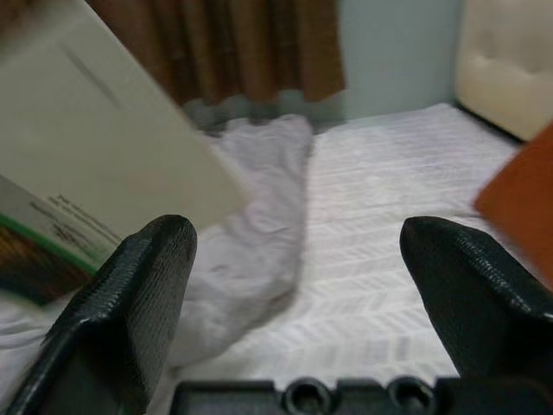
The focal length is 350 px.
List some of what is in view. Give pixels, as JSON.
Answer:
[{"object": "book", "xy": [95, 181]}]

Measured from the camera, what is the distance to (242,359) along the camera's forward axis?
1.330 feet

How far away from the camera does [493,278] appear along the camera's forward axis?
6.6cm

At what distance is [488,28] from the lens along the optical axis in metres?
0.795

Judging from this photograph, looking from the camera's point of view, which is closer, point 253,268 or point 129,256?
point 129,256

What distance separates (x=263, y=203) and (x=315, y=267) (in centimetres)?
18.2

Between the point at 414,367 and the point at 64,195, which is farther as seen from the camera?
the point at 414,367

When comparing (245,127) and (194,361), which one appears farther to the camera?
(245,127)

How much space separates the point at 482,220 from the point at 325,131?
1.694ft

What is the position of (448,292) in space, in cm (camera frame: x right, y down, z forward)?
(3.8, 2.0, 7.8)

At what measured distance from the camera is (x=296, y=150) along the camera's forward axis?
841 mm

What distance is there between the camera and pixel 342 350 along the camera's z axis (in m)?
0.401

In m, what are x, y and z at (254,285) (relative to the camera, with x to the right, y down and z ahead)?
(-0.029, 0.103, 0.444)

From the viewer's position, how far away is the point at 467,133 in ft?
2.774

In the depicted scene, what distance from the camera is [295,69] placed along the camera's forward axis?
3.013 feet

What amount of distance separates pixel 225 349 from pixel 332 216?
31.3cm

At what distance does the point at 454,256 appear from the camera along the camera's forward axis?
0.248 ft

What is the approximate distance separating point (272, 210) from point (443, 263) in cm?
56.0
